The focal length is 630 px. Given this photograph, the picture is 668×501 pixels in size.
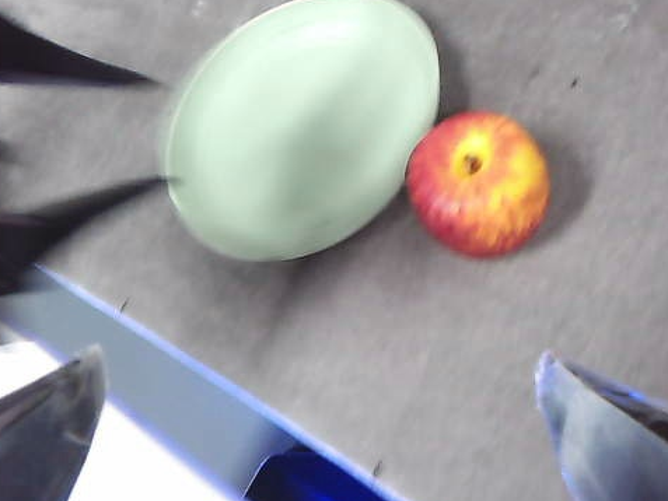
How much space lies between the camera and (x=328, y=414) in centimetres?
36.3

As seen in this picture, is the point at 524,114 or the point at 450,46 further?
the point at 450,46

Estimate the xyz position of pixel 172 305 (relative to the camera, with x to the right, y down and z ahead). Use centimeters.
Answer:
(-11.1, 3.8, 43.3)

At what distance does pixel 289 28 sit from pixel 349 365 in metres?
0.25

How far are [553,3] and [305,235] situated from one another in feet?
0.70

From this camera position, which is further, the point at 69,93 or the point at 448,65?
the point at 69,93

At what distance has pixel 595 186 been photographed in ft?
1.14

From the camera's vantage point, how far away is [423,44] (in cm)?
40.0

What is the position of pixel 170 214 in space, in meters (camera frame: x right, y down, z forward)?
(-0.121, -0.026, 0.463)

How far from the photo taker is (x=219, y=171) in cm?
45.9

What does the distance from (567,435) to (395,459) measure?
0.761 ft

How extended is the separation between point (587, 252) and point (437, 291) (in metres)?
0.08

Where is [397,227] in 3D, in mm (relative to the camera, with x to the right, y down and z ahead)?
(39, -14, 388)

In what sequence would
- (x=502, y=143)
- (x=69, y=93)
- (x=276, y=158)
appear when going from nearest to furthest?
(x=502, y=143)
(x=276, y=158)
(x=69, y=93)

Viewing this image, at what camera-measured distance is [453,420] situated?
1.099ft

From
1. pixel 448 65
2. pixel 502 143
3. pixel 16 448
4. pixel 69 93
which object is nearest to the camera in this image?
pixel 16 448

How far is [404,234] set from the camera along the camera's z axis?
1.263 ft

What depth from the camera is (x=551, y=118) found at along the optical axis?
373 mm

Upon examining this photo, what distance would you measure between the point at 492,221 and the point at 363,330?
0.11 metres

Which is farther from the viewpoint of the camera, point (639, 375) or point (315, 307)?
point (315, 307)

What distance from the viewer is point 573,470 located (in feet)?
0.39

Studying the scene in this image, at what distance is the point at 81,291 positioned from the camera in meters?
0.47

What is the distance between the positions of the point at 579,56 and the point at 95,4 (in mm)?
438
